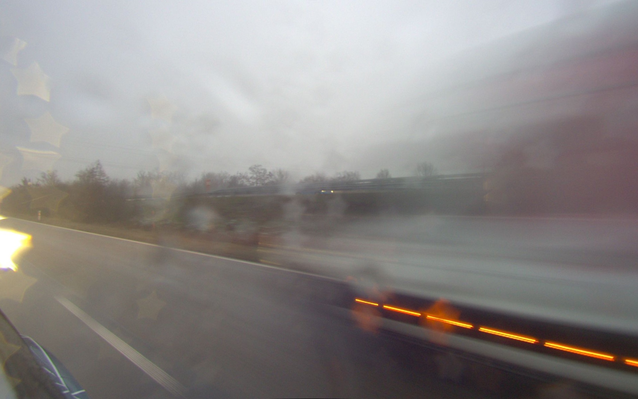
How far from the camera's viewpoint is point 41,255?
10.1 m

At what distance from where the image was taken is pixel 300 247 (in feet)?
47.5

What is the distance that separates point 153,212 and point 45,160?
40.1 m

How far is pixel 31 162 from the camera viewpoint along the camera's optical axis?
9.91 feet

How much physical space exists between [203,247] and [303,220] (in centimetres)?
1048

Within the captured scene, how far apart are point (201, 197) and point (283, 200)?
48.1ft

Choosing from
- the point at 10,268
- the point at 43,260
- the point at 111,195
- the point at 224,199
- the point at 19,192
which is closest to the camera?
the point at 10,268

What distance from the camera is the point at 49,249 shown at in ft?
38.0

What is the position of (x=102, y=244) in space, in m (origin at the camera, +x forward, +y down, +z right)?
(12.60, 1.72, -8.04)

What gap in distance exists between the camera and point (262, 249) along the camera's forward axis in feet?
43.2

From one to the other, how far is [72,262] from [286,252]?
674 centimetres

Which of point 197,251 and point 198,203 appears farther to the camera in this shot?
point 198,203

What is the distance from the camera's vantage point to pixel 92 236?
16.7 meters

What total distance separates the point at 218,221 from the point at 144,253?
17.8 metres

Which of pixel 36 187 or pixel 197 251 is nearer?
pixel 197 251

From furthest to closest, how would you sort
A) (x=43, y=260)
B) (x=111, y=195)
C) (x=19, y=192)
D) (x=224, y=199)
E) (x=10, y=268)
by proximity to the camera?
1. (x=19, y=192)
2. (x=111, y=195)
3. (x=224, y=199)
4. (x=43, y=260)
5. (x=10, y=268)

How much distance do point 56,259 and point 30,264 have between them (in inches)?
31.2

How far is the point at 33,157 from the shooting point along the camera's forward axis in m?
2.86

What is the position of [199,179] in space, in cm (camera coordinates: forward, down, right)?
(3645, -200, -1262)

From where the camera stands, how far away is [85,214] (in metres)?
38.0

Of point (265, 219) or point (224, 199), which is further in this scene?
point (224, 199)

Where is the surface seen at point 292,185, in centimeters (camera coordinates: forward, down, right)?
(2633, -100, -174)

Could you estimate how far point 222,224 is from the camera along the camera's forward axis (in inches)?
1066
